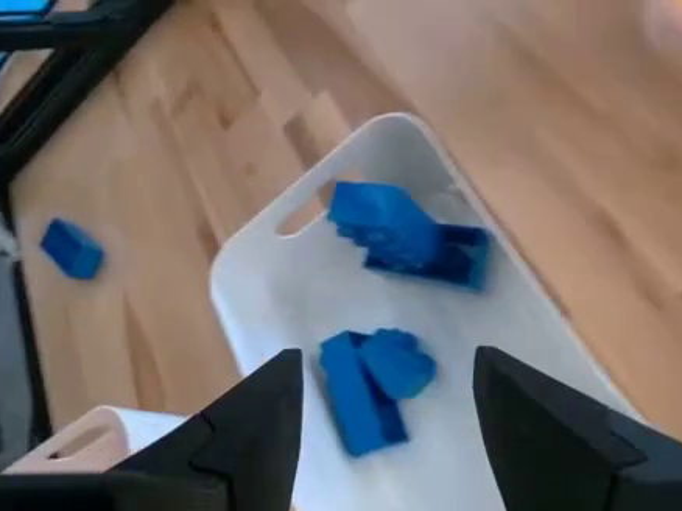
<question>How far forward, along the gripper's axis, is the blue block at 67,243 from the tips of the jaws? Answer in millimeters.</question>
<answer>Roughly 336 mm.</answer>
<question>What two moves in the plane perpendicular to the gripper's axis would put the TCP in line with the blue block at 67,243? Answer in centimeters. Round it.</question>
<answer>Move 26 cm left and 7 cm down.</answer>
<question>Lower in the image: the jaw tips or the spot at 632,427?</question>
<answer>In the image, the spot at 632,427 appears lower than the jaw tips.</answer>
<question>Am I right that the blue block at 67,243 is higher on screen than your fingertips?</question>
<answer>Yes.</answer>
